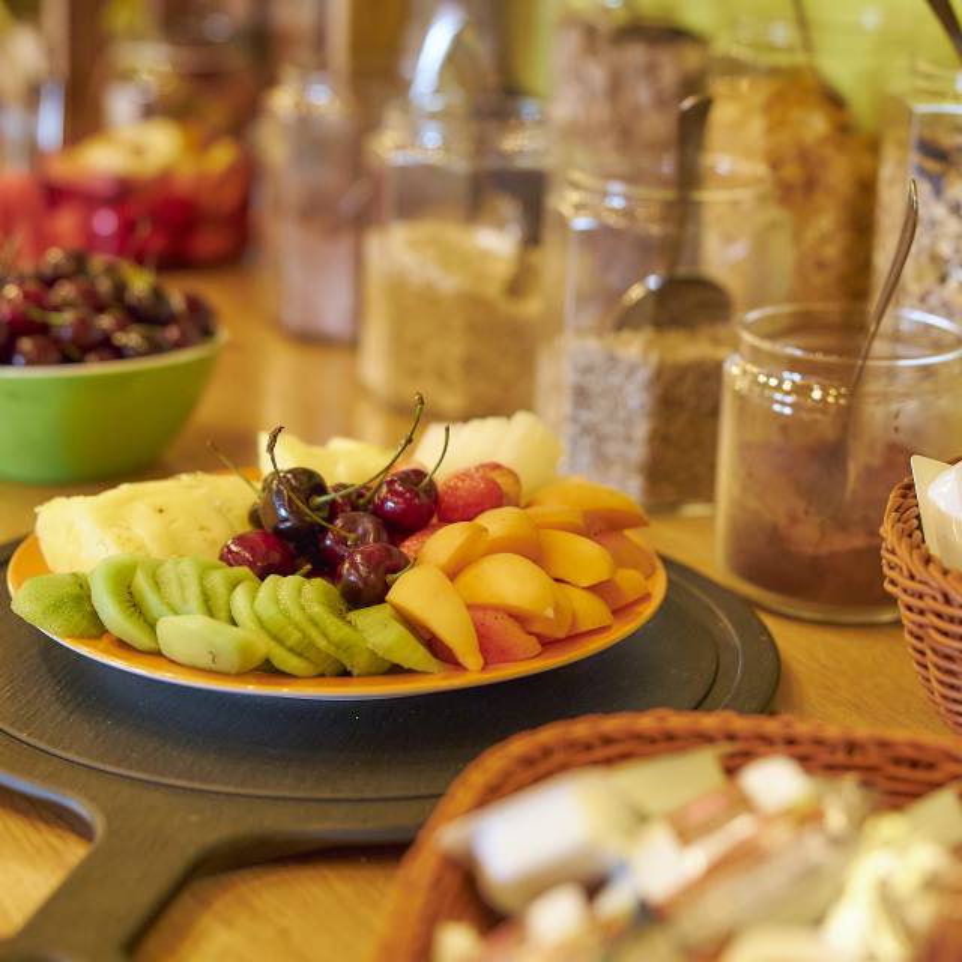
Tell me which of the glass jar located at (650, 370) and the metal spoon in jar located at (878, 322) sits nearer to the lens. the metal spoon in jar
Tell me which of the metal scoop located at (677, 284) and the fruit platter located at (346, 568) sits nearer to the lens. the fruit platter
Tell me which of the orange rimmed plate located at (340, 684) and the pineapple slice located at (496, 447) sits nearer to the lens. the orange rimmed plate
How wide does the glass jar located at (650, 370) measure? 10.1cm
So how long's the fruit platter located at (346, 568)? 27.2cm
